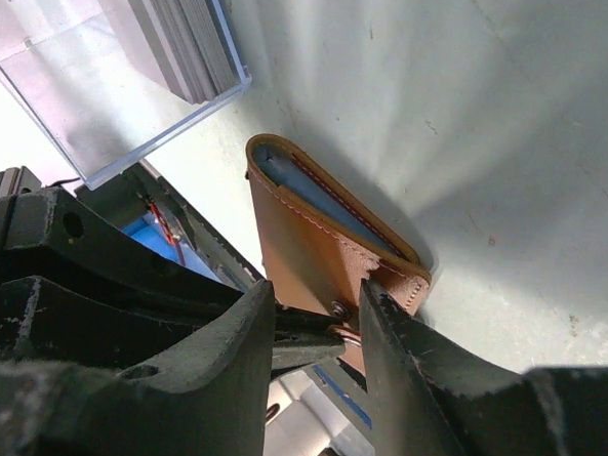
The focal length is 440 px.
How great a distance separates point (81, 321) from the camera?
115 millimetres

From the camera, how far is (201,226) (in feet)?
1.30

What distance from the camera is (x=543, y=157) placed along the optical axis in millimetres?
79

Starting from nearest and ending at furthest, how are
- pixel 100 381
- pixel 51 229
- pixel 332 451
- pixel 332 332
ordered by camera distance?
1. pixel 100 381
2. pixel 51 229
3. pixel 332 332
4. pixel 332 451

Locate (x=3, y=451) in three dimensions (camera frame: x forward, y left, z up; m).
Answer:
(0.031, 0.021, -0.016)

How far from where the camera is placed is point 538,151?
0.08 metres

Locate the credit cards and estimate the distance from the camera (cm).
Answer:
(172, 39), 13.7 cm

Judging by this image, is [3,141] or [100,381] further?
[3,141]

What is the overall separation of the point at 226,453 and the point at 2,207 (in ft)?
0.32

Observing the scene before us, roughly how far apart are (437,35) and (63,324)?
10.7cm

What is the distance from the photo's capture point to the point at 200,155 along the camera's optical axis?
10.33 inches

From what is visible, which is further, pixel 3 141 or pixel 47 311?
pixel 3 141

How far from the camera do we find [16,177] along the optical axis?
0.454 feet

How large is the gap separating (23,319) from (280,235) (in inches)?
3.52

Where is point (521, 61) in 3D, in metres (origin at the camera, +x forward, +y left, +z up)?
(0.072, -0.036, 0.027)

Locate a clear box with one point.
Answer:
[84, 131]

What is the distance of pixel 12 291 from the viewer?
0.11 meters

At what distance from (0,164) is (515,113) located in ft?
2.60

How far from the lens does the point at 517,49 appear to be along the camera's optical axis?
0.07 metres
